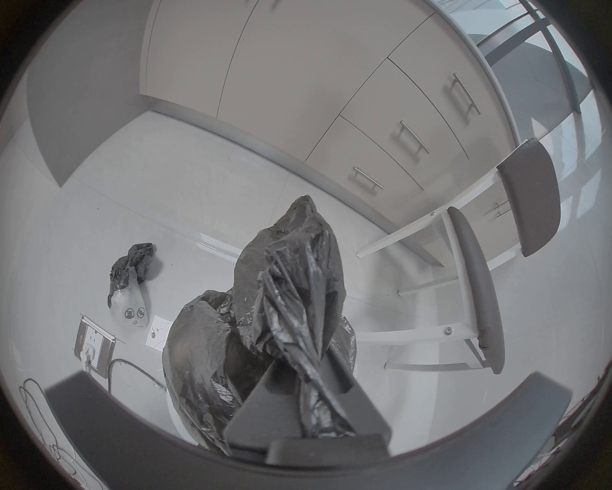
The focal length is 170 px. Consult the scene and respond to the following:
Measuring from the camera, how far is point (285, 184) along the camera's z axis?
65.3cm

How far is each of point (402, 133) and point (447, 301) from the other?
44.97 inches

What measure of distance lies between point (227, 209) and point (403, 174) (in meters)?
0.646

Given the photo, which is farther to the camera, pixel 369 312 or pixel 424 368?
pixel 369 312

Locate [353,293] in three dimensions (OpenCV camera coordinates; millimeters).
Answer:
(188, 191, 621)

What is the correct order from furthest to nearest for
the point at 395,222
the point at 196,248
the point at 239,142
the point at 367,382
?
1. the point at 395,222
2. the point at 239,142
3. the point at 367,382
4. the point at 196,248

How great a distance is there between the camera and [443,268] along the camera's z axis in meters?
1.046

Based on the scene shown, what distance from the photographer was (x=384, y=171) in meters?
0.558

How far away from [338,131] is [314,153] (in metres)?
0.119

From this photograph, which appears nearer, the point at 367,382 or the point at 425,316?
the point at 367,382

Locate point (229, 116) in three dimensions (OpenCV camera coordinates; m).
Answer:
(-0.270, -0.455, 0.460)

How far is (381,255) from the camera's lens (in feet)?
2.663

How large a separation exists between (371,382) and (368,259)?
20.99 inches

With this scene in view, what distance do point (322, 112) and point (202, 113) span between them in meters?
0.457

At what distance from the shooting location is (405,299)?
786 mm

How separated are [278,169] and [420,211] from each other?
2.247 feet

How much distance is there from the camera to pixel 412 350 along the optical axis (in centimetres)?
67.4

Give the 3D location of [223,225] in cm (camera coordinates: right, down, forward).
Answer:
(-24.9, -6.1, 46.5)

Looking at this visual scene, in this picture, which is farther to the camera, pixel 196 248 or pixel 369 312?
pixel 369 312

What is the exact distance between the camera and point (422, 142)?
406mm

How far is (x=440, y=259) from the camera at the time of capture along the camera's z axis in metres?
0.972

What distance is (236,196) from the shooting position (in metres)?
0.521

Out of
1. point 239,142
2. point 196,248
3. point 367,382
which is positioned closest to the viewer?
point 196,248
